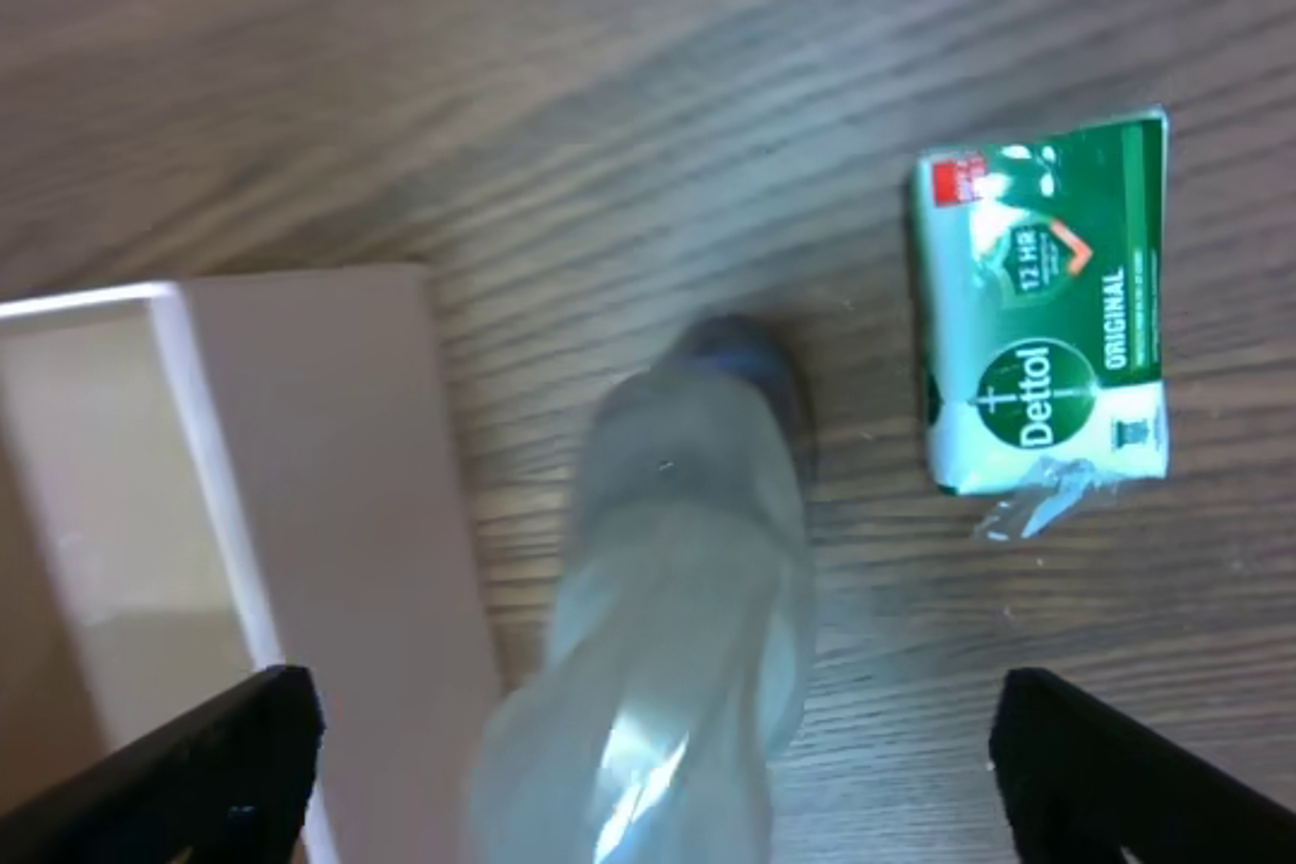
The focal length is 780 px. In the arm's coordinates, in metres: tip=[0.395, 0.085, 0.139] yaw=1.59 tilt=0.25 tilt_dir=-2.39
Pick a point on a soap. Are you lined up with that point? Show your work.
Soap: pixel (1042, 303)
Going straight down, the gripper lands at: (731, 427)
Gap right in the image ≈ 0.077 m
Gap up in the image ≈ 0.041 m
Image right, in the arm's axes = (cos(yaw), sin(yaw)) = (cos(1.59), sin(1.59)) = (-0.019, 1.000)
Image up, in the arm's axes = (-sin(yaw), cos(yaw)) = (-1.000, -0.019)
Move = gap right × image right + gap up × image up = 0.077 × (-0.019, 1.000) + 0.041 × (-1.000, -0.019) = (-0.042, 0.076) m
Goal = tip + move = (0.395, 0.085) + (-0.042, 0.076) = (0.353, 0.161) m
Length of the move = √((-0.042)² + 0.076²) = 0.087 m
Lined up (within 0.02 m)? 0.087 ≥ 0.02, so no
